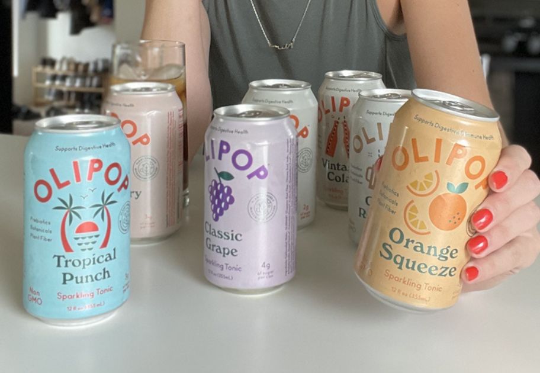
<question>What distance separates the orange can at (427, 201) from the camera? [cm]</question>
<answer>The depth is 65.1 cm.</answer>
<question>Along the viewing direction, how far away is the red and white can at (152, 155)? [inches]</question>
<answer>Its depth is about 30.8 in.</answer>
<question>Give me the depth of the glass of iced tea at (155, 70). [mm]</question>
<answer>The glass of iced tea at (155, 70) sits about 843 mm away.</answer>
